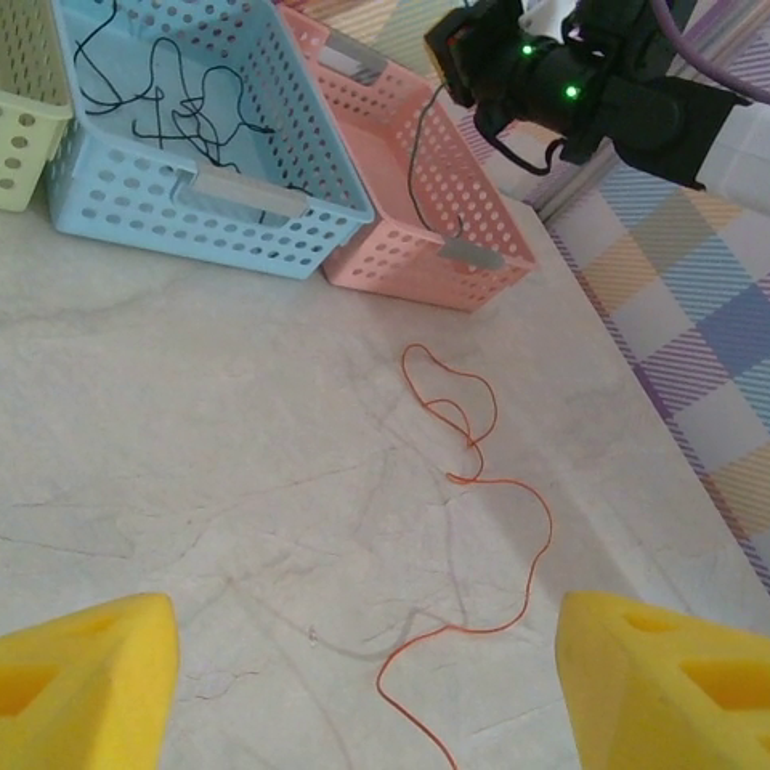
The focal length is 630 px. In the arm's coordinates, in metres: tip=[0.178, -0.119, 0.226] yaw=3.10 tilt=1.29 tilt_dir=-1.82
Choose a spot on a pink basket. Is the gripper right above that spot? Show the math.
Pink basket: pixel (397, 257)
Spot straight below the gripper: below the picture
Offset right in the picture ≈ 0.140 m
Offset up in the picture ≈ 0.389 m
Picture right, in the arm's axes = (cos(yaw), sin(yaw)) = (cos(3.10), sin(3.10)) = (-0.999, 0.042)
Picture up, in the arm's axes = (-sin(yaw), cos(yaw)) = (-0.042, -0.999)
Move = offset right · picture right + offset up · picture up = 0.140 · (-0.999, 0.042) + 0.389 · (-0.042, -0.999) = (-0.156, -0.383) m
Target = tip + move = (0.178, -0.119) + (-0.156, -0.383) = (0.022, -0.502) m
Distance to move = √((-0.156)² + (-0.383)²) = 0.414 m
Lined up (within 0.02 m)? 0.414 ≥ 0.02, so no
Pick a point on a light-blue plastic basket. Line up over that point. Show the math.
Light-blue plastic basket: pixel (125, 191)
Spot straight below the gripper: below the picture
Offset right in the picture ≈ -0.059 m
Offset up in the picture ≈ 0.297 m
Picture right, in the arm's axes = (cos(yaw), sin(yaw)) = (cos(3.10), sin(3.10)) = (-0.999, 0.042)
Picture up, in the arm's axes = (-sin(yaw), cos(yaw)) = (-0.042, -0.999)
Move = offset right · picture right + offset up · picture up = -0.059 · (-0.999, 0.042) + 0.297 · (-0.042, -0.999) = (0.046, -0.299) m
Target = tip + move = (0.178, -0.119) + (0.046, -0.299) = (0.224, -0.418) m
Distance to move = √(0.046² + (-0.299)²) = 0.303 m
Lined up already (within 0.02 m)? 0.303 ≥ 0.02, so no
